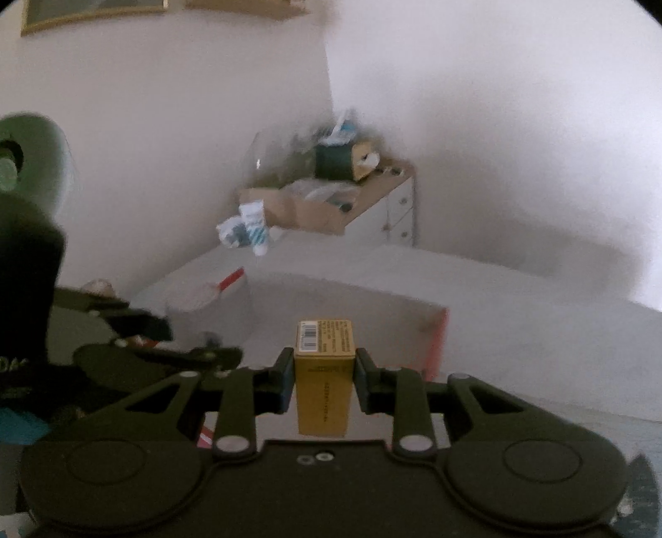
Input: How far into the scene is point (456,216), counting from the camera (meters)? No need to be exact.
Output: About 1.17m.
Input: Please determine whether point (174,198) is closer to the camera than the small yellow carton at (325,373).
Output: No.
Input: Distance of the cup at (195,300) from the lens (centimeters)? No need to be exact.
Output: About 19cm.
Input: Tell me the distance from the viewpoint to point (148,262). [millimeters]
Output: About 669mm.
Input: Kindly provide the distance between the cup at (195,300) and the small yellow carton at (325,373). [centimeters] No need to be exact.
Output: About 11cm.
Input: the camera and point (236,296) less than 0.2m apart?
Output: No.
